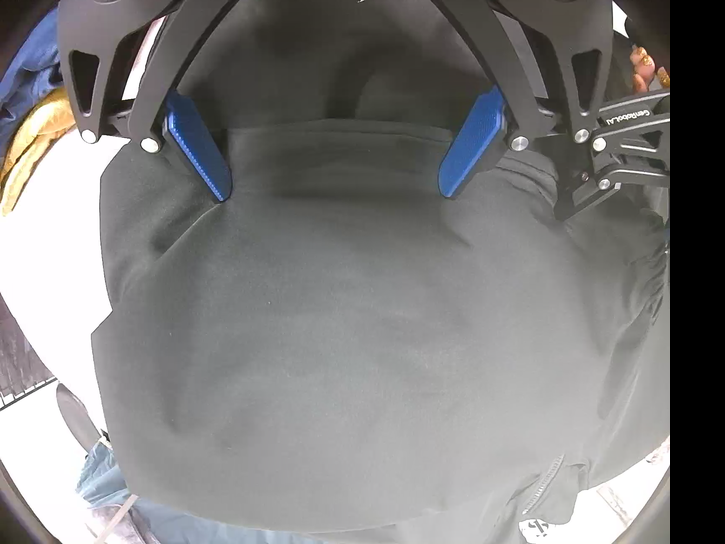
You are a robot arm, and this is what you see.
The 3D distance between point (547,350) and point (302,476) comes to 0.139 m.
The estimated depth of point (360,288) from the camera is 0.104 m.
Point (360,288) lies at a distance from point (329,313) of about 0.016 m.
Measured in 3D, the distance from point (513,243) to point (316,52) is 0.137 m.
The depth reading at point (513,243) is 0.110 m.
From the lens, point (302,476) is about 0.086 m away.
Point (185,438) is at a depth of 0.087 m.
